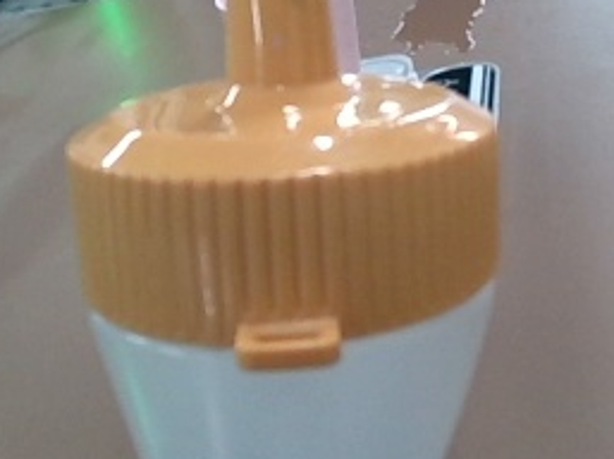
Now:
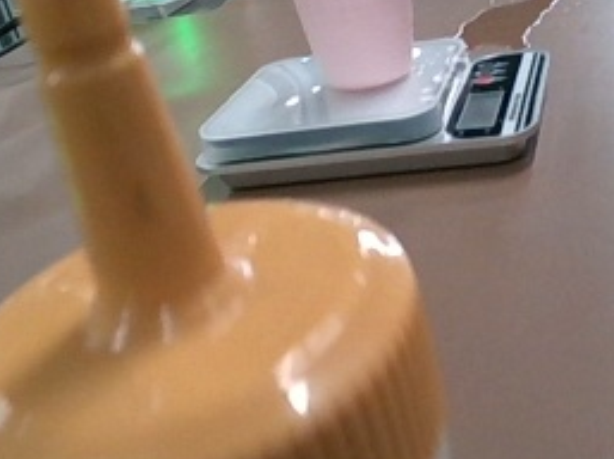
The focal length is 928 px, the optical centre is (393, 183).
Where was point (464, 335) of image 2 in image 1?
hidden
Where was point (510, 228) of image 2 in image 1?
hidden
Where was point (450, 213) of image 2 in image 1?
hidden
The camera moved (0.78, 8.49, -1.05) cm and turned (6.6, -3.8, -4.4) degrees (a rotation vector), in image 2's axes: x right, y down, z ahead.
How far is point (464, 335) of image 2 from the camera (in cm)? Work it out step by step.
Match in image 1: hidden, so can't triangulate
Estimated depth ~ 36.6 cm
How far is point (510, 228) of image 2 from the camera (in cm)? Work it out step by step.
Match in image 1: hidden, so can't triangulate
Estimated depth ~ 43.8 cm
